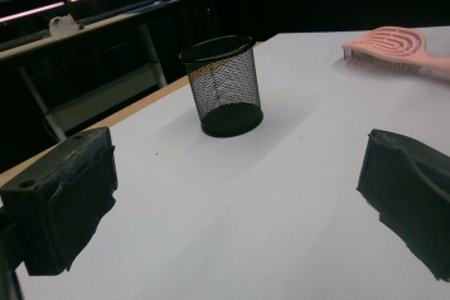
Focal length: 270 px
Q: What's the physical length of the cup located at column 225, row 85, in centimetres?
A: The estimated length of the cup located at column 225, row 85 is 12.7 cm.
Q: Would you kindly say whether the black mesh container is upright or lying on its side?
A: It is upright.
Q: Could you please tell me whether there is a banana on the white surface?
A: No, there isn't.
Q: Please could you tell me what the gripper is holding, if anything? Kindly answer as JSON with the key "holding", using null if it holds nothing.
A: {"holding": null}
